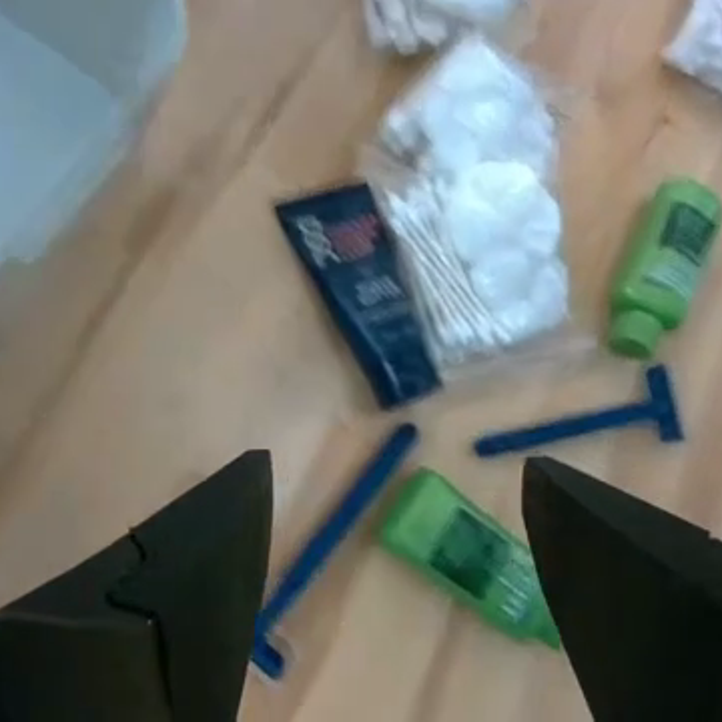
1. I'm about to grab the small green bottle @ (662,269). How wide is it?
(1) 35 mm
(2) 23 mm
(1)
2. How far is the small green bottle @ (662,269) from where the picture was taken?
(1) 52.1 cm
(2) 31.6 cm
(2)
